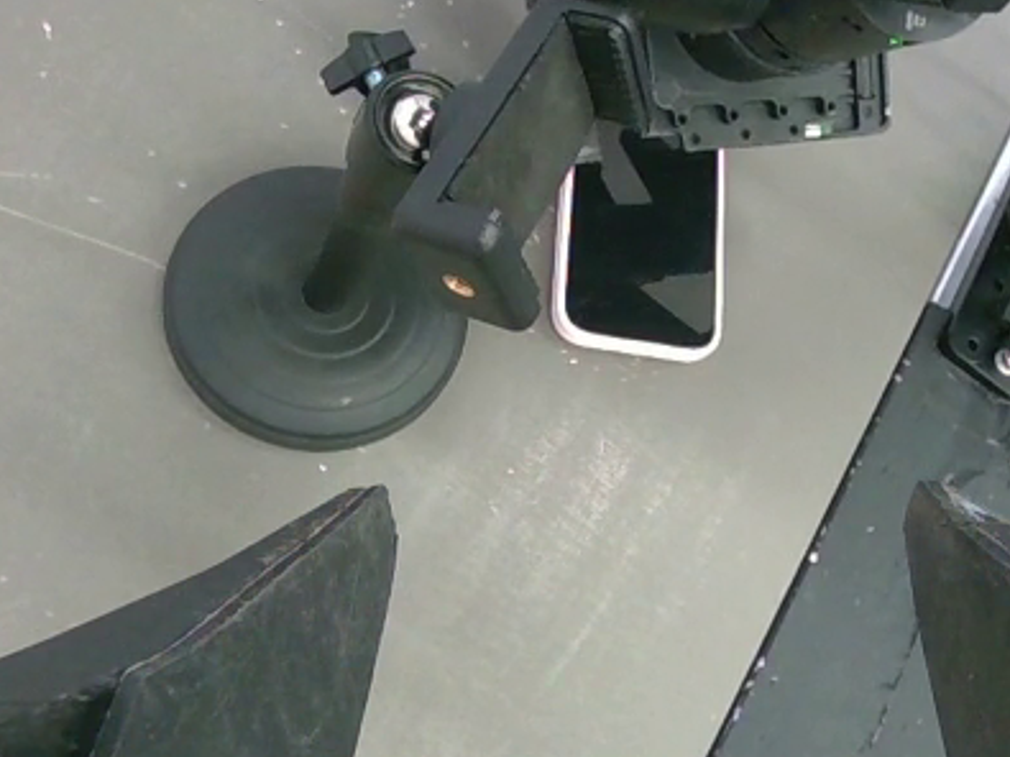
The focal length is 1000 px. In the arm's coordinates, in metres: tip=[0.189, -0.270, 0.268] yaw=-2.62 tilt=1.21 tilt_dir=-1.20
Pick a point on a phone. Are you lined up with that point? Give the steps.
Phone: pixel (640, 208)
Spot straight below the gripper: (413, 629)
Offset right in the picture ≈ 0.085 m
Offset up in the picture ≈ 0.183 m
Picture right, in the arm's axes = (cos(yaw), sin(yaw)) = (cos(-2.62), sin(-2.62)) = (-0.867, -0.498)
Picture up, in the arm's axes = (-sin(yaw), cos(yaw)) = (0.498, -0.867)
Move = offset right × picture right + offset up × picture up = 0.085 × (-0.867, -0.498) + 0.183 × (0.498, -0.867) = (0.017, -0.201) m
New position = tip + move = (0.189, -0.270) + (0.017, -0.201) = (0.206, -0.471) m
Length of the move = √(0.017² + (-0.201)²) = 0.202 m
Lined up (within 0.02 m)? 0.202 ≥ 0.02, so no
